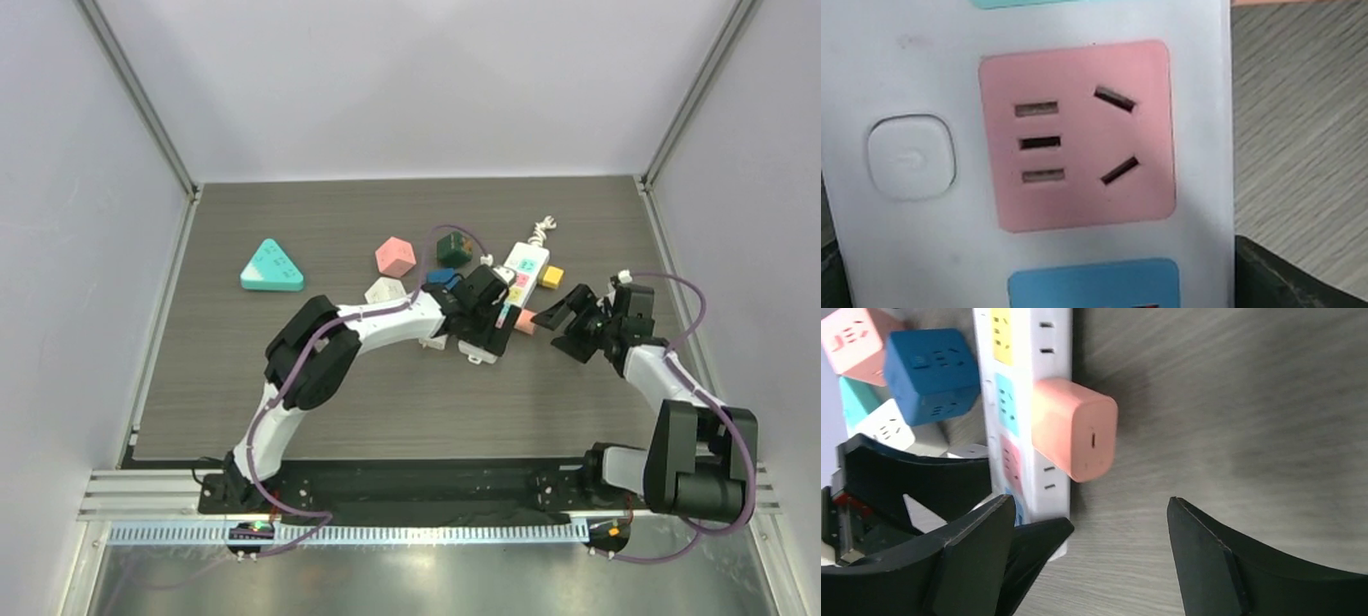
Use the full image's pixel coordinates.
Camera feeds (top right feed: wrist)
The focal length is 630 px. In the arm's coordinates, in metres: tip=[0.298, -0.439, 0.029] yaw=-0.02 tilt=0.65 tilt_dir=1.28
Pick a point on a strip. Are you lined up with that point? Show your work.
Strip: pixel (1032, 100)
Where the gripper would land if it went straight down: (1051, 243)
Gap right in the image ≈ -0.009 m
Gap up in the image ≈ 0.039 m
Image right, in the arm's axes = (cos(yaw), sin(yaw)) = (cos(-0.02), sin(-0.02)) = (1.000, -0.020)
Image up, in the arm's axes = (-sin(yaw), cos(yaw)) = (0.020, 1.000)
Move = gap right × image right + gap up × image up = -0.009 × (1.000, -0.020) + 0.039 × (0.020, 1.000) = (-0.008, 0.039) m
New position = tip + move = (0.298, -0.439) + (-0.008, 0.039) = (0.290, -0.400) m
Distance to move = √((-0.008)² + 0.039²) = 0.040 m
Lined up (within 0.02 m)? 0.040 ≥ 0.02, so no
